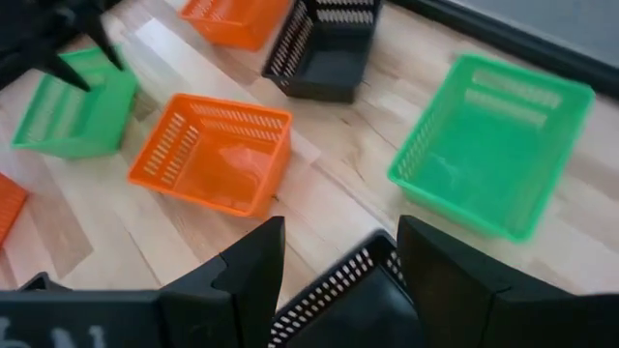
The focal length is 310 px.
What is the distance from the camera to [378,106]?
36.5 cm

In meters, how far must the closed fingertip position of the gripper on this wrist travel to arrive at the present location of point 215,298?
0.062

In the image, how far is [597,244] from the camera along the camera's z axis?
0.261 metres

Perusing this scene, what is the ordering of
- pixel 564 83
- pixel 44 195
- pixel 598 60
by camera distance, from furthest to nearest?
1. pixel 44 195
2. pixel 598 60
3. pixel 564 83

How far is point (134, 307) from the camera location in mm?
36

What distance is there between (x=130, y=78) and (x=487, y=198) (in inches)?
19.07

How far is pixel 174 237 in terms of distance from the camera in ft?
1.140

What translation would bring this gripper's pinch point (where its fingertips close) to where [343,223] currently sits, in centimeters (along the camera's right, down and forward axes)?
(2.0, 2.8, 20.5)

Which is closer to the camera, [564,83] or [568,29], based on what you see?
[564,83]

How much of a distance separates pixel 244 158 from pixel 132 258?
16.7 centimetres

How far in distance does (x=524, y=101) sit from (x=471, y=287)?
30.4 centimetres

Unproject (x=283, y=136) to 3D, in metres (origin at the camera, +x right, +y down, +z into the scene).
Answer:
(-0.029, -0.040, 0.313)

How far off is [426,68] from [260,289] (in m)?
0.370

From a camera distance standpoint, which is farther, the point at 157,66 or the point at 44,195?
the point at 157,66

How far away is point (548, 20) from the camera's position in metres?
0.362

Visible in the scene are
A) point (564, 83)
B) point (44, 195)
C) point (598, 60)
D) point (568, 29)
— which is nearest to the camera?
point (564, 83)

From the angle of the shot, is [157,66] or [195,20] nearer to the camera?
[195,20]

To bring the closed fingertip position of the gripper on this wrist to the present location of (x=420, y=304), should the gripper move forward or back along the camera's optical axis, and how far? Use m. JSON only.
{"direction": "back", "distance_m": 0.021}

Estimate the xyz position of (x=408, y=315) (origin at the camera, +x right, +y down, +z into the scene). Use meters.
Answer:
(0.081, 0.118, 0.266)

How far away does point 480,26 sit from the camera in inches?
14.36

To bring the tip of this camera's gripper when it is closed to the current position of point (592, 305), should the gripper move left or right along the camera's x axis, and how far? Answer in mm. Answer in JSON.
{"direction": "right", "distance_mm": 24}

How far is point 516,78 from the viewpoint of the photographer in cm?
28.8

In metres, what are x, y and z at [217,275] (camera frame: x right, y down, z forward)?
(-0.020, 0.020, 0.065)

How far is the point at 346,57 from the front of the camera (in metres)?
0.404

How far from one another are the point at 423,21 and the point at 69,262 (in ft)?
1.727

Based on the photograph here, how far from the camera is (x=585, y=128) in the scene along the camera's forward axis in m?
0.305

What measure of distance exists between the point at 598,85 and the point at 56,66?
57.1cm
